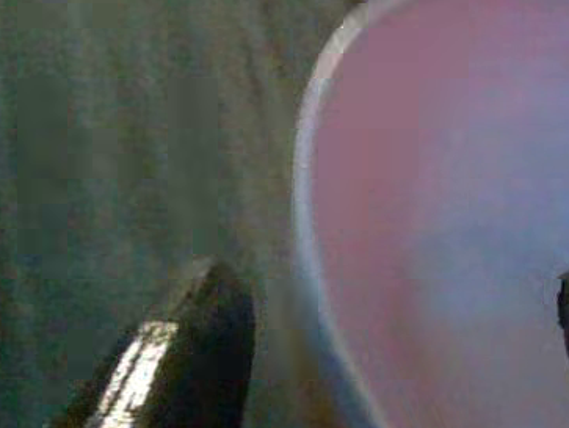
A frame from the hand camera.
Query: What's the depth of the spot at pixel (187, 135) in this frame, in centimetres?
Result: 17.5 centimetres.
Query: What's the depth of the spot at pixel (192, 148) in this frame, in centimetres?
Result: 17.3 centimetres.
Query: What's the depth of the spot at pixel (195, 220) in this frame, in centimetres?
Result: 16.2 centimetres.
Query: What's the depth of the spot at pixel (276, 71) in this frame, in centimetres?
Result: 19.4 centimetres.
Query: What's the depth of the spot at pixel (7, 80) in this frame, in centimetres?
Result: 17.1 centimetres.
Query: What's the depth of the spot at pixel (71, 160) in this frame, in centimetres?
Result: 16.3 centimetres.
